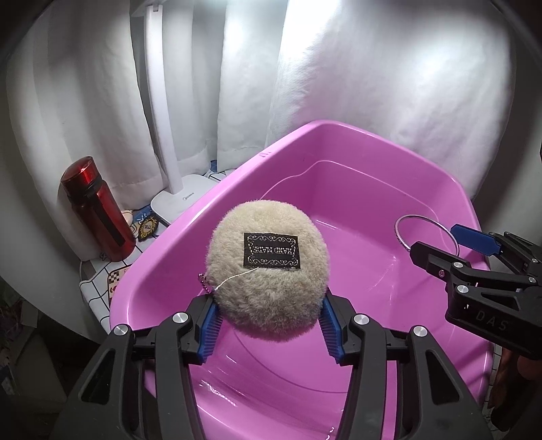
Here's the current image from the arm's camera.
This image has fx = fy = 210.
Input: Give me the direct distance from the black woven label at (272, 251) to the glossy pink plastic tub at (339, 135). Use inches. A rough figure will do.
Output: That's roughly 10 inches.
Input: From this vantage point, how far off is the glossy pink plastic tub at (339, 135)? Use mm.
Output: Approximately 280 millimeters.
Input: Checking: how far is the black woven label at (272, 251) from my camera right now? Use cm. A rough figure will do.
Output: 9 centimeters or so.
